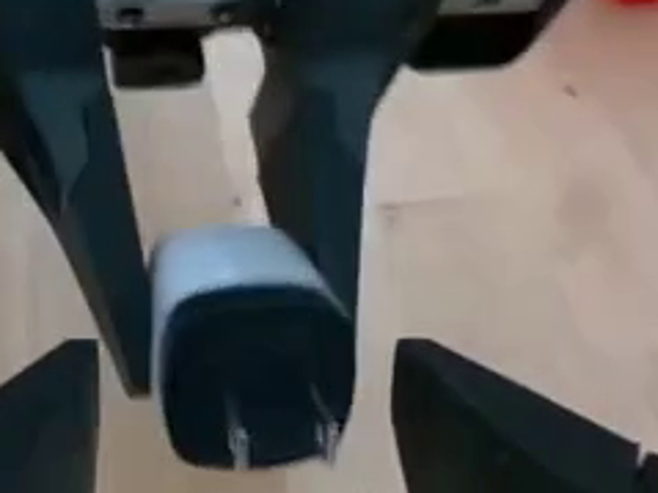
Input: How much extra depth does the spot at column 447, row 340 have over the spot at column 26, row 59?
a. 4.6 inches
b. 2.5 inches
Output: a
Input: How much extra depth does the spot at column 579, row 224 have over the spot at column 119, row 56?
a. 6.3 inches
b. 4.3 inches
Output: b
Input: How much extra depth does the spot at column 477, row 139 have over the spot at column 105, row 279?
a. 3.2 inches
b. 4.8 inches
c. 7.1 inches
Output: c
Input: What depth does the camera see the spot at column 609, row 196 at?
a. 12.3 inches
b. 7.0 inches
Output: a
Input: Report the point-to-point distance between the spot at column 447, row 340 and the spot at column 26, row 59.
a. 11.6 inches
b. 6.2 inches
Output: b
